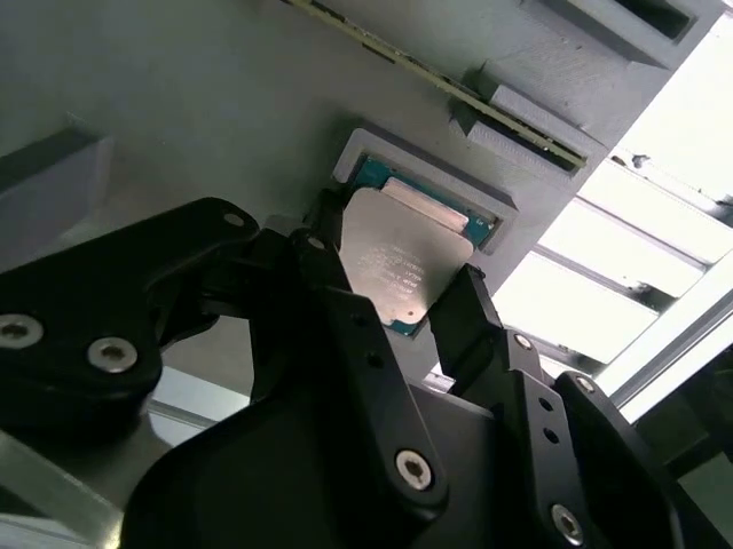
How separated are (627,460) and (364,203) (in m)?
0.091

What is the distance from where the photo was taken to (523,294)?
0.178 meters

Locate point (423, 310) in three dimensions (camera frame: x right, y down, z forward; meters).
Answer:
(0.020, 0.013, 0.154)

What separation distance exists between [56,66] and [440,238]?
0.416 feet

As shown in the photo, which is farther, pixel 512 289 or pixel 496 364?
pixel 512 289

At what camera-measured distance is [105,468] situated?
0.185ft

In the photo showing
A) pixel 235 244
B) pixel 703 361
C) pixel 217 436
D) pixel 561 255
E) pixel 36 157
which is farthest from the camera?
pixel 703 361

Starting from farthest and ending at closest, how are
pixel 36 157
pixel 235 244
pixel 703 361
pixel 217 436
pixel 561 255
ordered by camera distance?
1. pixel 703 361
2. pixel 561 255
3. pixel 36 157
4. pixel 235 244
5. pixel 217 436

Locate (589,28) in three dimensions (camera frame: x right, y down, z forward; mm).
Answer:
(57, -62, 114)

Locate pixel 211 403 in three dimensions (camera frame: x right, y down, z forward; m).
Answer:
(-0.074, 0.063, 0.218)

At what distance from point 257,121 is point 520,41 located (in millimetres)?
80

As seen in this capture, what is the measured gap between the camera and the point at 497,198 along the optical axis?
140mm

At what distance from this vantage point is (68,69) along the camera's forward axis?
13.5 centimetres

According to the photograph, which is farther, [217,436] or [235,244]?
[235,244]

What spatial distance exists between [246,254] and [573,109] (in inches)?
4.08

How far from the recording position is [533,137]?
116mm

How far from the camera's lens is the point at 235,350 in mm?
192

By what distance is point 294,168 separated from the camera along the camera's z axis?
14.8 centimetres

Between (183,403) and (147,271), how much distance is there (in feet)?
0.535

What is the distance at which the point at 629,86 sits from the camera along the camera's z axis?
130 millimetres

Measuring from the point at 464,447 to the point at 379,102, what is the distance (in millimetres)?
100

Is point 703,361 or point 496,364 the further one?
point 703,361

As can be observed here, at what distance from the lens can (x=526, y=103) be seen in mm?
114
